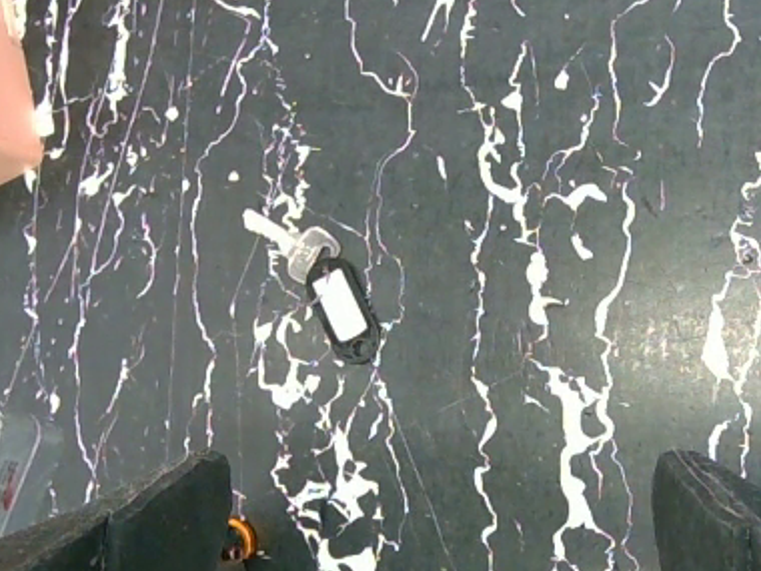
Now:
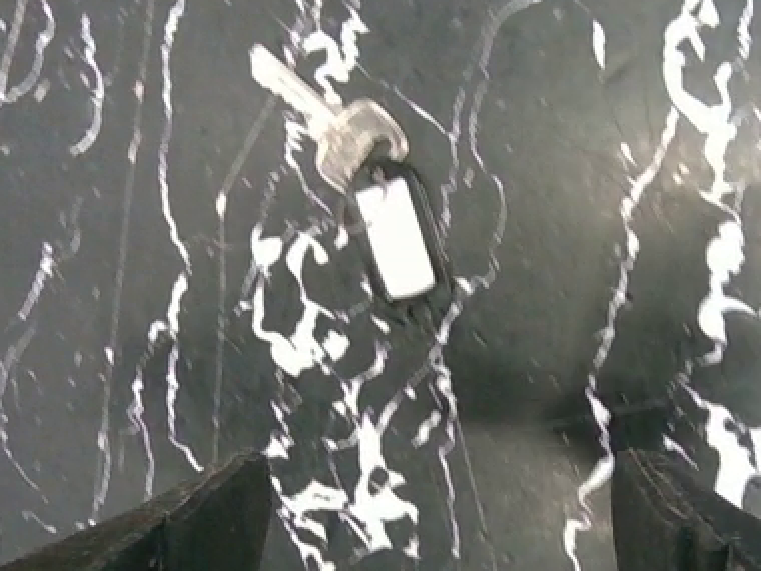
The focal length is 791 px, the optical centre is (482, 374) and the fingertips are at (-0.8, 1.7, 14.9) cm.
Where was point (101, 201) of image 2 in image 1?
[157, 323]
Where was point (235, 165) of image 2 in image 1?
[239, 282]
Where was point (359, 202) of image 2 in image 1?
[314, 287]
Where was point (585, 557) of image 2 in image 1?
[491, 492]
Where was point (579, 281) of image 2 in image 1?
[455, 308]
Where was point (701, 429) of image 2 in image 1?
[546, 385]
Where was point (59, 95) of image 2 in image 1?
[128, 263]
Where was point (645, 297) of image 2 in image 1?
[496, 309]
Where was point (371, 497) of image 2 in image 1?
[346, 483]
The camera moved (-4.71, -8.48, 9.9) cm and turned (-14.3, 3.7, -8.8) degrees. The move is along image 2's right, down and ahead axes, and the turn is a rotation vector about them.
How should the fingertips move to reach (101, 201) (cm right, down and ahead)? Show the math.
In image 1: (157, 323)
Lens distortion: small
Corrected for the turn = (157, 323) rotated by (14.3, -3.7, 8.8) degrees = (103, 54)
Shift in y = 54 − 201 = -147 px
Pixels from centre = 54 − 374 = -320 px
Depth = (focal length × move down − pixels from centre × move ahead) ÷ shift = (791 × (-8.48) − (-320) × 9.9) ÷ (-147) = (-6707.68 − (-3168)) ÷ (-147) = -3539.68 ÷ (-147) = 24.1 cm
Right of the camera = (x − centre x) × depth ÷ focal length = (101 − 482) × 24.1 ÷ 791 = -11.6 cm
Down from the camera = (y − centre y) × depth ÷ focal length = (201 − 374) × 24.1 ÷ 791 = -5.3 cm
From the fingertips = (right, down, depth) − fingertips = (-11.6, -5.3, 24.1) − (-0.8, 1.7, 14.9) = (-10.8, -7.0, 9.2) cm
If I closed now, would that point be between the fingertips? no
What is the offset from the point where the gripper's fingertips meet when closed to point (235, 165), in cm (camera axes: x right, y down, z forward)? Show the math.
In image 1: (239, 282)
Lens distortion: small
Corrected for the turn = (239, 282) rotated by (14.3, -3.7, 8.8) degrees = (197, 22)
Shift in y = 22 − 165 = -143 px
Pixels from centre = 22 − 374 = -352 px
Depth = (focal length × move down − pixels from centre × move ahead) ÷ shift = (791 × (-8.48) − (-352) × 9.9) ÷ (-143) = (-6707.68 − (-3484.8)) ÷ (-143) = -3222.88 ÷ (-143) = 22.5 cm
Right of the camera = (x − centre x) × depth ÷ focal length = (235 − 482) × 22.5 ÷ 791 = -7.0 cm
Down from the camera = (y − centre y) × depth ÷ focal length = (165 − 374) × 22.5 ÷ 791 = -5.9 cm
From the fingertips = (right, down, depth) − fingertips = (-7.0, -5.9, 22.5) − (-0.8, 1.7, 14.9) = (-6.2, -7.6, 7.6) cm
If I closed now, would that point be between the fingertips? no
